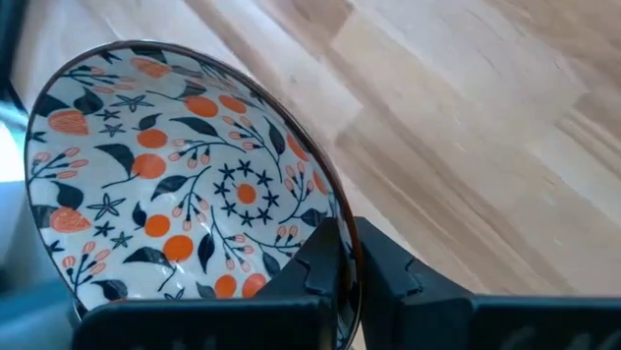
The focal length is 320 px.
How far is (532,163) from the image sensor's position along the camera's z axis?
0.168m

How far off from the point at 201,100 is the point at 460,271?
0.568ft

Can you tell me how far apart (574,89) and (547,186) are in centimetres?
5.0

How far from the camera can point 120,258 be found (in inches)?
5.86

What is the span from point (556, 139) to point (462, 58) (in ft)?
0.217

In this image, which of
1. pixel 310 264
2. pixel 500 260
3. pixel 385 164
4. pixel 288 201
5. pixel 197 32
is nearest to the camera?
pixel 310 264

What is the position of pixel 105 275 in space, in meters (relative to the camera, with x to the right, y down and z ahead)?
(-0.094, 0.046, 0.146)

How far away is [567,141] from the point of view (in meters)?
0.160

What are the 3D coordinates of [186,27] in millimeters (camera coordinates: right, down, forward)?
(-116, -139, 300)

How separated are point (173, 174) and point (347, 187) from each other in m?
0.120

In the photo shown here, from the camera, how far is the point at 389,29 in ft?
0.664

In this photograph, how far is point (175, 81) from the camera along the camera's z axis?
0.384 feet

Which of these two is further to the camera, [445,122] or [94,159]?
[445,122]

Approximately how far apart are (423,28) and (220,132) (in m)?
0.140

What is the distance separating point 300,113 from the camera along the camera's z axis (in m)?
0.243

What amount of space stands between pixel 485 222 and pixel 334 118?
0.118m

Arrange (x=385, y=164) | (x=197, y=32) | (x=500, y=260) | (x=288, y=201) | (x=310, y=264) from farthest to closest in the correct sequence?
(x=197, y=32) → (x=385, y=164) → (x=500, y=260) → (x=288, y=201) → (x=310, y=264)

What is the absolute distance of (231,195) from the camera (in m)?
0.144

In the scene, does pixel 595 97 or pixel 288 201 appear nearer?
pixel 288 201

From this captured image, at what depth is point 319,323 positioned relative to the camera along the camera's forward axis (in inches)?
1.37

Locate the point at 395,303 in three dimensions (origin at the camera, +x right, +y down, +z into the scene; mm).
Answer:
(16, 24, 60)

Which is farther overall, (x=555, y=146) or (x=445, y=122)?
(x=445, y=122)

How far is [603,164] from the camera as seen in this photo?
0.502ft
